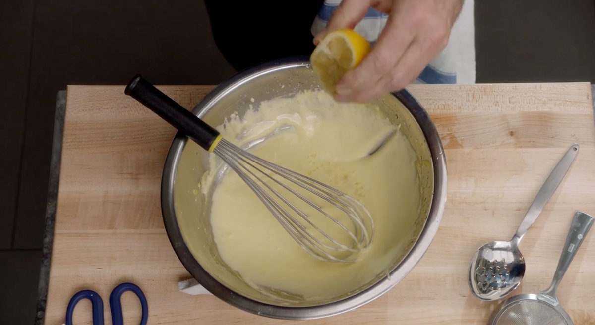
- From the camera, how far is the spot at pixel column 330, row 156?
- 64.3 cm
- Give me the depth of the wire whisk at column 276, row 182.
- 58.3 cm
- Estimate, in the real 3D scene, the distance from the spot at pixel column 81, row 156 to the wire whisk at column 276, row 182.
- 22.4 cm
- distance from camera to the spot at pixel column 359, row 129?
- 63.2 cm
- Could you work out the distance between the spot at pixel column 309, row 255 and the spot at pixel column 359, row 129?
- 15.0 cm
